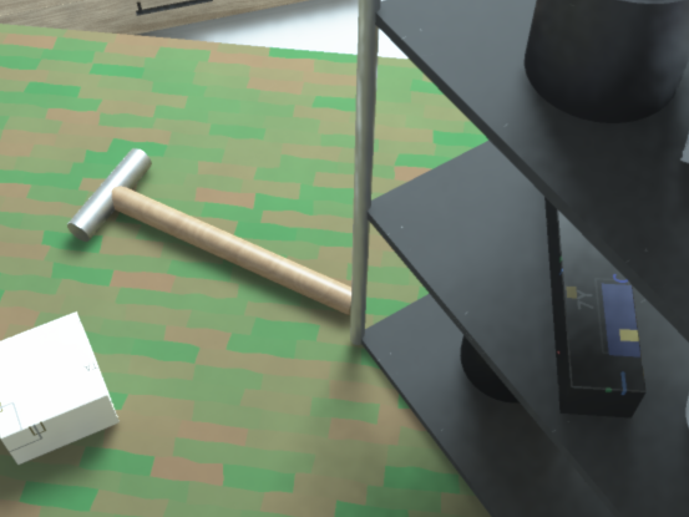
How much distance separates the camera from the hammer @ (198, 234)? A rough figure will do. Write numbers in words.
ninety-three centimetres
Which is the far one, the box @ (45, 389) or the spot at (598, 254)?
the box @ (45, 389)
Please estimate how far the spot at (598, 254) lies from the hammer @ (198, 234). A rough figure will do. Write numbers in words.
forty-two centimetres
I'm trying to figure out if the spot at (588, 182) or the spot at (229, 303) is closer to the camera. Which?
the spot at (588, 182)
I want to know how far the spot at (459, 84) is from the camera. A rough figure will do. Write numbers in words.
fifty-three centimetres
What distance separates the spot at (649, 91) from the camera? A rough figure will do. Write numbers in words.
fifty centimetres
